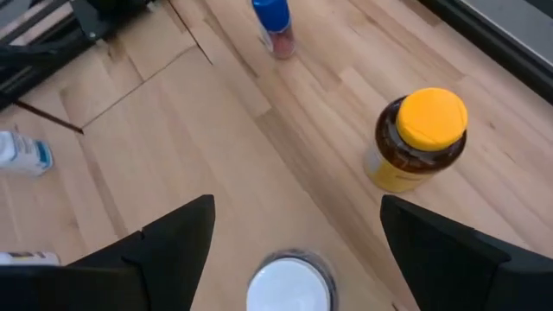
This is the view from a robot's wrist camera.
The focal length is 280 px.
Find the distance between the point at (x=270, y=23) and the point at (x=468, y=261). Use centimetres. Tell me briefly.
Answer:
33.3cm
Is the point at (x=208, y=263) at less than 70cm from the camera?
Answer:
Yes
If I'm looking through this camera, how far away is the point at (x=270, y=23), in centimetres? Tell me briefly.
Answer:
I'd estimate 33.7cm.
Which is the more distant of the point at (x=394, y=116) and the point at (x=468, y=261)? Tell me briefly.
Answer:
The point at (x=394, y=116), I'd say.
